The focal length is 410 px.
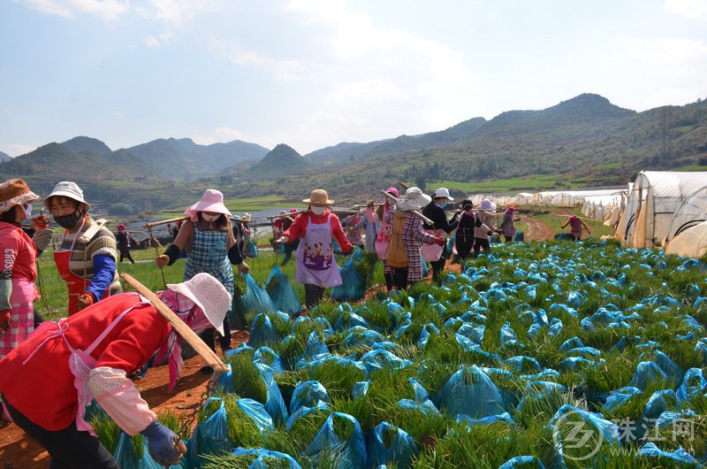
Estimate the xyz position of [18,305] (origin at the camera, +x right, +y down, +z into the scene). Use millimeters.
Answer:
(-2601, 552, 3170)

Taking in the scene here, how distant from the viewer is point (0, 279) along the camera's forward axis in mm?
3072

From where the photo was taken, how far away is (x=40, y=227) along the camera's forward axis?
4.67 metres

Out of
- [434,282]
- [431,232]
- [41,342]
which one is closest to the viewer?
[41,342]

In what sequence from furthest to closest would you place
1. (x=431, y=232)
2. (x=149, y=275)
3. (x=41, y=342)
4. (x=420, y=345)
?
1. (x=149, y=275)
2. (x=431, y=232)
3. (x=420, y=345)
4. (x=41, y=342)

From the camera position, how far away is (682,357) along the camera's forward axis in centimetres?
260

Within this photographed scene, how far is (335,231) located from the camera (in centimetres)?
548

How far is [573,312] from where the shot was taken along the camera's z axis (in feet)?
12.5

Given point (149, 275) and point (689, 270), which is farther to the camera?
point (149, 275)

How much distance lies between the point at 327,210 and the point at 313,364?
10.5 ft

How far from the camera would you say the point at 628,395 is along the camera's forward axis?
6.26ft

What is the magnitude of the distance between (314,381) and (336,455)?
55 cm

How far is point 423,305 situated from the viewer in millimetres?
3984

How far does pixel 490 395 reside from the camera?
80.7 inches

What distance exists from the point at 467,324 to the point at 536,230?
25314 mm

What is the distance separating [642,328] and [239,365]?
9.61 feet

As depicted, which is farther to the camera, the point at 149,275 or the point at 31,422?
the point at 149,275

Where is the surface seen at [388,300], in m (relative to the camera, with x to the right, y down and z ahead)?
(0.35, 0.66, 4.10)

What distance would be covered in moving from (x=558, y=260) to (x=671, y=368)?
5597 millimetres

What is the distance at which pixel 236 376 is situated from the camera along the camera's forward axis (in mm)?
2373

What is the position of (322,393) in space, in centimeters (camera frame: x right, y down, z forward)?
(-16, 81, 210)

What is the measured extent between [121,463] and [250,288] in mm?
3454

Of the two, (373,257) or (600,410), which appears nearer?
(600,410)
